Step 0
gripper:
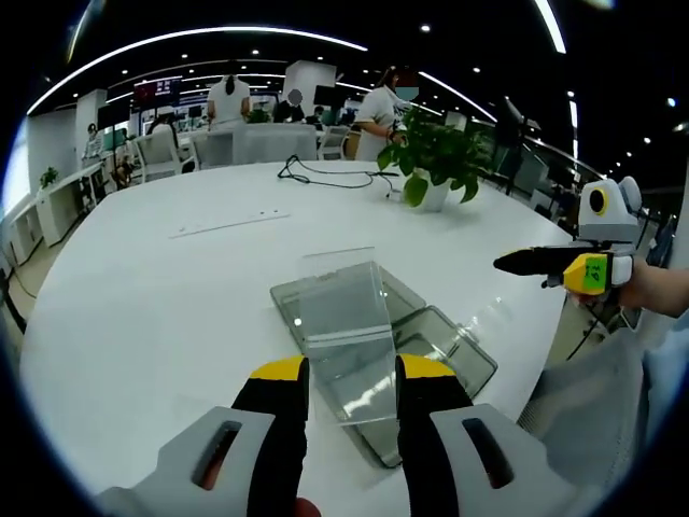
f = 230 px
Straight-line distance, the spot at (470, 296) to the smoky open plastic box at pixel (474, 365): 0.172 m.
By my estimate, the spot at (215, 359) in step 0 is 0.200 m from the camera.
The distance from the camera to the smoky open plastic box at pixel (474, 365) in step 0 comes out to 0.210 m.
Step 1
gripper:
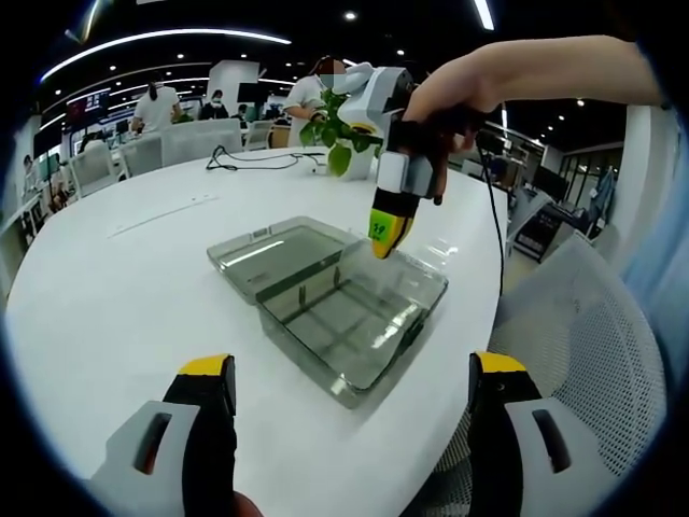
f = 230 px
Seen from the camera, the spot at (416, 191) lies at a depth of 0.179 m.
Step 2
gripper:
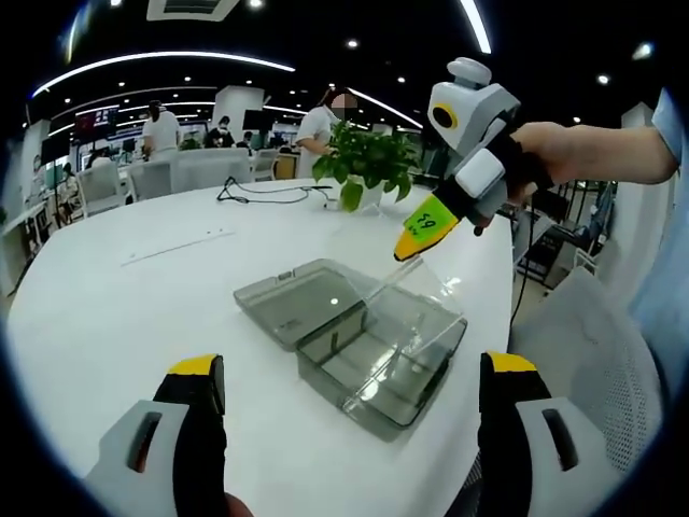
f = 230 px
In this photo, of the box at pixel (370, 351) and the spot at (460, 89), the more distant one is the box at pixel (370, 351).
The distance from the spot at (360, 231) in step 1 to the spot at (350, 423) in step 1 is 0.315 m.
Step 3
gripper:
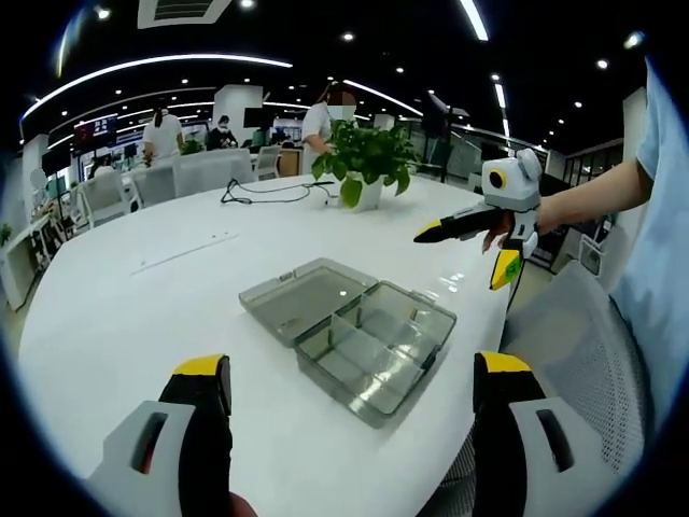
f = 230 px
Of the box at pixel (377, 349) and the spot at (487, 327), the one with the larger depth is the spot at (487, 327).
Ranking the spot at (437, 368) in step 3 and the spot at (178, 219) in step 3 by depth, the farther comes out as the spot at (178, 219) in step 3.
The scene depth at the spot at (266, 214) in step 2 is 0.624 m.
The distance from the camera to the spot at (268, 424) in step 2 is 0.144 m.
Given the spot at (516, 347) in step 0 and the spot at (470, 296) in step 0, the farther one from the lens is the spot at (470, 296) in step 0.
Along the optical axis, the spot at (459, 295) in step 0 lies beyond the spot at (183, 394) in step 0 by 0.203 m.
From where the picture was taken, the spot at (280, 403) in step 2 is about 0.167 m away.
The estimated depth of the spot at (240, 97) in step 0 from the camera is 1.582 m.
